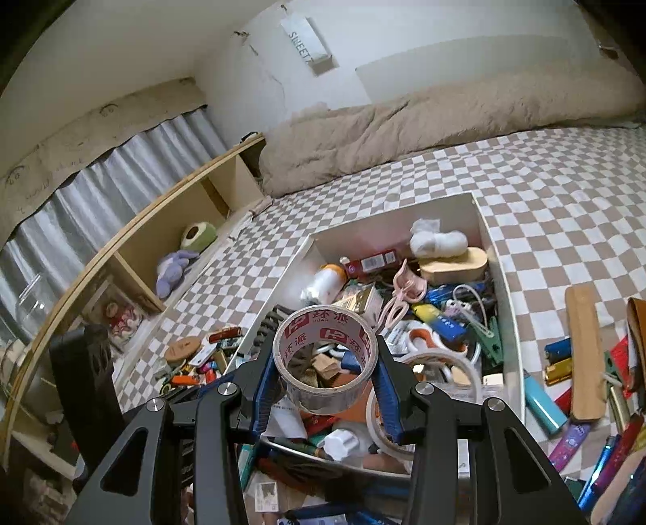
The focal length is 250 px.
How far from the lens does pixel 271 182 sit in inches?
40.53

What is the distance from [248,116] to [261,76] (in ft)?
0.845

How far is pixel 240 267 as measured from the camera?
69.1 centimetres

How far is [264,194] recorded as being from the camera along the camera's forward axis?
3.613ft

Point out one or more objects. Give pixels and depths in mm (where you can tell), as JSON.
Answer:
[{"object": "wooden shelf", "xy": [168, 214], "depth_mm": 912}, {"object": "white box", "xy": [494, 257]}, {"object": "wooden strip", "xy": [584, 359]}, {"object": "clear packing tape roll", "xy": [326, 359]}]

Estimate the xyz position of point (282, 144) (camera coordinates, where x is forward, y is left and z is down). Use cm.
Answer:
(96.4, 18.5, -58.1)

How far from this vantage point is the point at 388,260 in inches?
12.34

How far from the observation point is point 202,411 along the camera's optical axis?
6.1 cm

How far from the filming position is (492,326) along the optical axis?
8.10 inches

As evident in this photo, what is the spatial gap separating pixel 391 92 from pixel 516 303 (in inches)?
42.25

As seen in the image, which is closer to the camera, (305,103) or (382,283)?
(382,283)

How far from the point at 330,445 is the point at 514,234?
0.401 meters

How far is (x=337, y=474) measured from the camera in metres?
0.191

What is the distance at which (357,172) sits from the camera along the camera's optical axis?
0.899 meters

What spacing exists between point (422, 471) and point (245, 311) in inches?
20.56

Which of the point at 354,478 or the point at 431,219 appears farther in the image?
the point at 431,219

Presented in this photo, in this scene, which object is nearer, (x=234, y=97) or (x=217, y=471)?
(x=217, y=471)

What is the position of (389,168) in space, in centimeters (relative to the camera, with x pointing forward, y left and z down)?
(78.9, -22.3, -38.1)
